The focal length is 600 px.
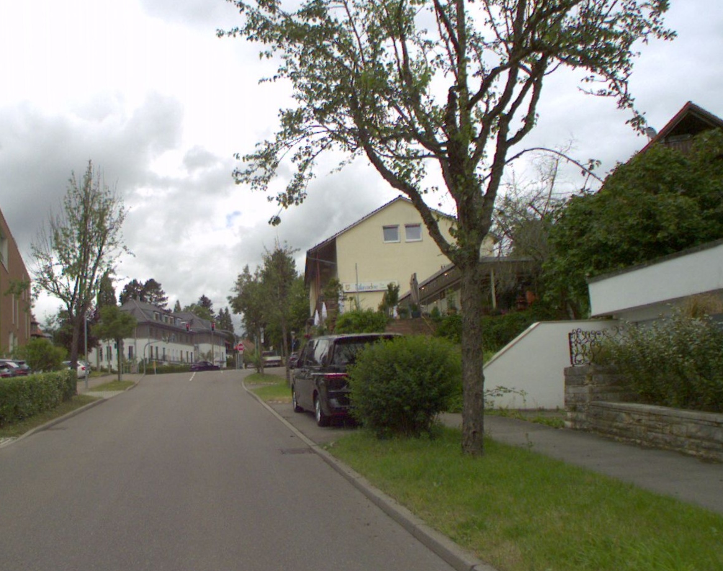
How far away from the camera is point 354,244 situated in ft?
138

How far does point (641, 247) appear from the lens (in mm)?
18897

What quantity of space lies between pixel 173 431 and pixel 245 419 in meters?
2.67

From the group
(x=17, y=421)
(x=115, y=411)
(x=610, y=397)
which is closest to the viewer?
(x=610, y=397)

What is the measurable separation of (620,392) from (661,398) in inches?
28.6

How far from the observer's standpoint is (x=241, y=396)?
22.0 meters

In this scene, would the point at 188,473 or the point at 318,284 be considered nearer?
the point at 188,473

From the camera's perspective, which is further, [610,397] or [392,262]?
[392,262]

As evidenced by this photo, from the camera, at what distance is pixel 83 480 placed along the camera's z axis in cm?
686

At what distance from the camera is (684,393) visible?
10176 mm

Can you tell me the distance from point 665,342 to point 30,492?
29.4 feet

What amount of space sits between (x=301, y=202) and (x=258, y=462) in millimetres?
3909

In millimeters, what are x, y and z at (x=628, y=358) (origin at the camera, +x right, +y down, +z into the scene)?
(3988, 1207, 10986)

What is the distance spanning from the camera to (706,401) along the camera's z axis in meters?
9.76

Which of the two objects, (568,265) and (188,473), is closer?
(188,473)

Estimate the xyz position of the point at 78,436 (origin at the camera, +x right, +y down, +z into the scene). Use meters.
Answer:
(-5.78, 3.03, 11.18)

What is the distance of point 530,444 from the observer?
346 inches

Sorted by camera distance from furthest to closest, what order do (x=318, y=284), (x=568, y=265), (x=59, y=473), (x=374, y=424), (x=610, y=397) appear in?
(x=318, y=284)
(x=568, y=265)
(x=610, y=397)
(x=374, y=424)
(x=59, y=473)

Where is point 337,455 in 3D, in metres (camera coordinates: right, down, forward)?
(-0.38, 2.35, 8.49)

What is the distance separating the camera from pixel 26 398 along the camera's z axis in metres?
13.4

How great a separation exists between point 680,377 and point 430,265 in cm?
3258

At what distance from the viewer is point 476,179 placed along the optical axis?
7.55 metres

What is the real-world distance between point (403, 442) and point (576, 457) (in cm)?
212
